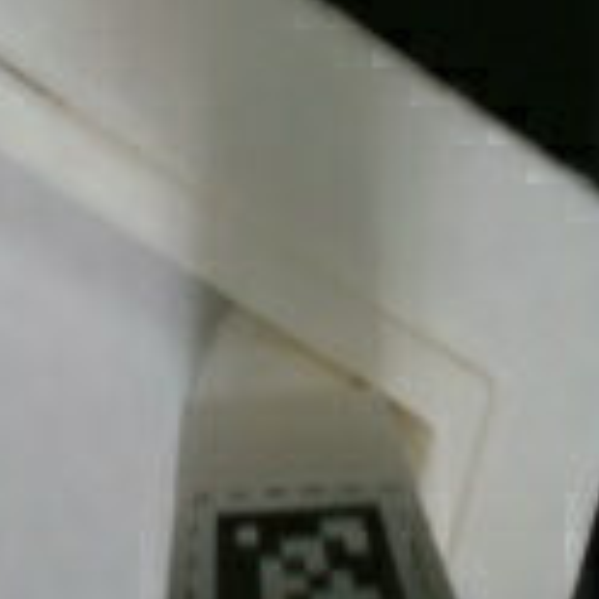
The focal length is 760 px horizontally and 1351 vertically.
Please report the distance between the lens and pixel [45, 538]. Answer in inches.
5.6 in
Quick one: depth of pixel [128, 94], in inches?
4.2 in
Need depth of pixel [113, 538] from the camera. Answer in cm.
14.4 cm
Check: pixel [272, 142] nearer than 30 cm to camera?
yes
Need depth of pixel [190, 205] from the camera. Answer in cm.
11.1 cm
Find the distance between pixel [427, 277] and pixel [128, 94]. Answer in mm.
47 mm
